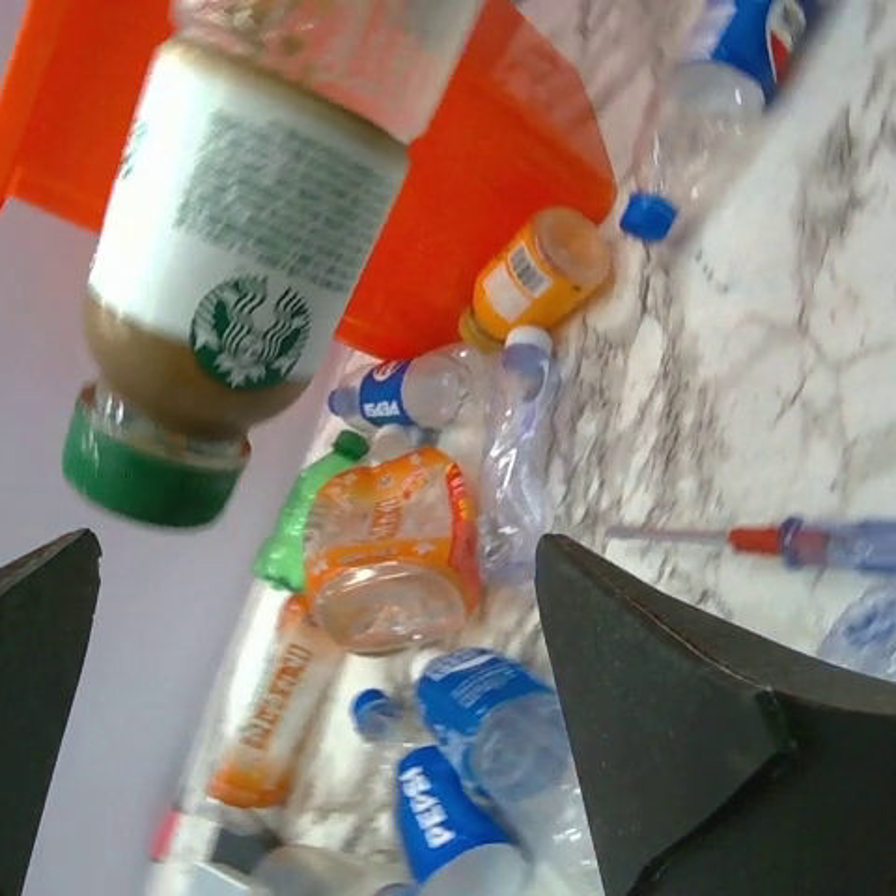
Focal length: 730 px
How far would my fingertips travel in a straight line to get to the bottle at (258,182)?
3 inches away.

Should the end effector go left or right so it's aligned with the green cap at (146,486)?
I'm going with left.

